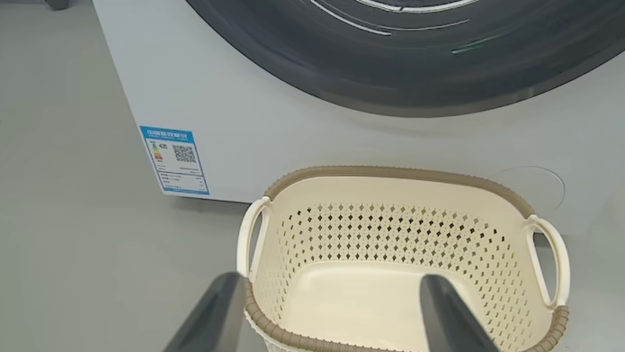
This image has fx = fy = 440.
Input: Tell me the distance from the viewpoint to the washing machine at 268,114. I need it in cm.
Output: The washing machine at 268,114 sits about 47.4 centimeters away.
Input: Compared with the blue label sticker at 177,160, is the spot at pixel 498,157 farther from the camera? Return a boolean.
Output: false
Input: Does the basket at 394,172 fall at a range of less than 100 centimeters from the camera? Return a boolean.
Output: true
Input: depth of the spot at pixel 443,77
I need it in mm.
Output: 362 millimeters, roughly.
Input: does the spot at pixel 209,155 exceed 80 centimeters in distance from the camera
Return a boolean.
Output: false
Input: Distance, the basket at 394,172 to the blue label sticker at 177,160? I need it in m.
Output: Roughly 0.266 meters in a straight line.
